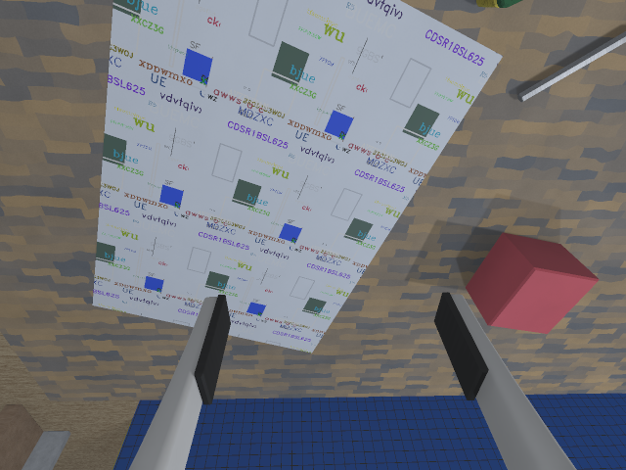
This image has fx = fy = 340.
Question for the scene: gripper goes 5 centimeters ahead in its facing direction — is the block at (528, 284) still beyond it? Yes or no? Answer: Yes
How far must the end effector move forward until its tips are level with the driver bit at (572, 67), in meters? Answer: 0.149 meters
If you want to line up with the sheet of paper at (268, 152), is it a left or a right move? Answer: Left
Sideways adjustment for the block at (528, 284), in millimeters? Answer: Right by 152 millimeters
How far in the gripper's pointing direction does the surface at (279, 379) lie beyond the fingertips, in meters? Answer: 0.155 meters
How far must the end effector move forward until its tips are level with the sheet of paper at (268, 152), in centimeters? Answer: 15.0 centimeters
